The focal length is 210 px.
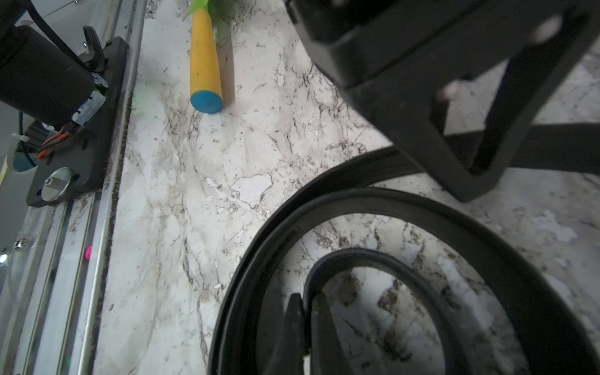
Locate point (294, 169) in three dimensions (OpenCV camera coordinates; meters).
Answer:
(-0.005, -0.011, 0.149)

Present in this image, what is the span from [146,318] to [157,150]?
0.13 meters

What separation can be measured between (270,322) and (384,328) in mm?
60

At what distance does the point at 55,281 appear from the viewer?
0.16 meters

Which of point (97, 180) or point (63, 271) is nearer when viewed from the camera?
point (63, 271)

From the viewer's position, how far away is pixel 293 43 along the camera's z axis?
0.649 ft

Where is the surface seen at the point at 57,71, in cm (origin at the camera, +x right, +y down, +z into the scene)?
(-21.5, -9.3, 18.4)

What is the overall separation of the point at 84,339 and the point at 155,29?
1.046 feet

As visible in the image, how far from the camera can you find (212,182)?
0.531ft

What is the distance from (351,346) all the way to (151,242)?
0.15m

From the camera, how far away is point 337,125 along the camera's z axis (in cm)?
15.3

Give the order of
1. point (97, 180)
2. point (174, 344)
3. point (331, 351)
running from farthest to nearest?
point (97, 180)
point (174, 344)
point (331, 351)

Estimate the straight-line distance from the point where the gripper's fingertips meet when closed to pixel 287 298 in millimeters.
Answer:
27

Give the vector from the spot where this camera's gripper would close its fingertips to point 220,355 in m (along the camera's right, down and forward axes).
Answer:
(-0.041, 0.027, 0.008)

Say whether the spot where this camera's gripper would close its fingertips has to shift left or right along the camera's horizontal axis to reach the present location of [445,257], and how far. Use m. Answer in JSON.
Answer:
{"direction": "right", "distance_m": 0.074}

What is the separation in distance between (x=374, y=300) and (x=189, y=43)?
299mm

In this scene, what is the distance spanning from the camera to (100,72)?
23.4cm

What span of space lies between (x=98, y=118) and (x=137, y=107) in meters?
0.04

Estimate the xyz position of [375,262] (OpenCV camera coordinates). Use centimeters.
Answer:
(3.9, 3.8, 11.1)

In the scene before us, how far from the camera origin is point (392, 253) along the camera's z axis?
11.5 cm

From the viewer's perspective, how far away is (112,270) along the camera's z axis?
15.5cm

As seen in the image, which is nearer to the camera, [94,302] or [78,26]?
[94,302]

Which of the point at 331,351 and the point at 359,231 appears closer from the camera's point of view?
the point at 331,351

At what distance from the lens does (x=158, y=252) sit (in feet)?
0.49

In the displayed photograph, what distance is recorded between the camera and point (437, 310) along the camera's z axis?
96 mm

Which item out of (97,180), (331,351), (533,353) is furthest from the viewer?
(97,180)

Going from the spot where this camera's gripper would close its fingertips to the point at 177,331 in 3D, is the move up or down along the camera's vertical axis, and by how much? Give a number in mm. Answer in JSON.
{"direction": "down", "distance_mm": 32}
